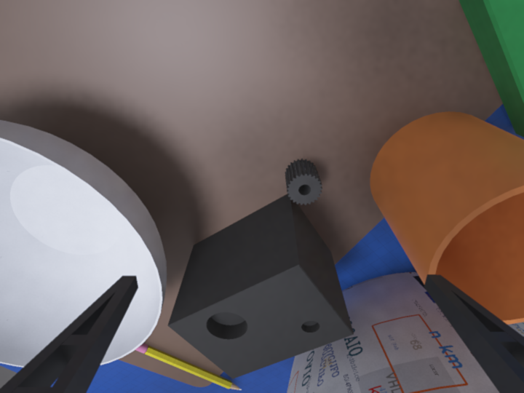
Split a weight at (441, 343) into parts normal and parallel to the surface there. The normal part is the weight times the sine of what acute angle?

13 deg

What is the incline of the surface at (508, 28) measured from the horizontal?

0 deg

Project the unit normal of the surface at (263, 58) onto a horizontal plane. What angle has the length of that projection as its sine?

0 deg

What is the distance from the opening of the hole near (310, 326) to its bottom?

0.5 cm

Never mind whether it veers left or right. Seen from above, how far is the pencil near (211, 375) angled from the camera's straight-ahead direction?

54 deg

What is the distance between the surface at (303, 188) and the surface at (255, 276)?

6.3 cm

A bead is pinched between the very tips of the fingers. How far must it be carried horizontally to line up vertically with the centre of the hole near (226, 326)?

7.2 cm

